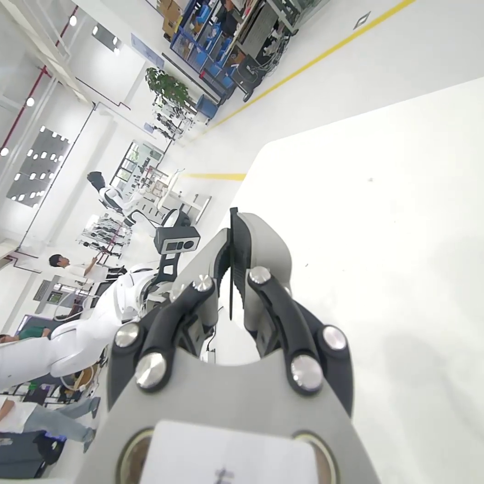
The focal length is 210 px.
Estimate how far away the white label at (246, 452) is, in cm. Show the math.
Real span ≈ 3.6 cm
Edge pixels: (148, 452), (313, 452)
Span in pixels = 313 − 148 = 165 px
Depth = focal length × real span / span in pixels = 210 × 3.6 / 165 = 4.6 cm
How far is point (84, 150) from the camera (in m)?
5.778
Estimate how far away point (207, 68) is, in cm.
428.0
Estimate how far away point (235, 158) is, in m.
2.983
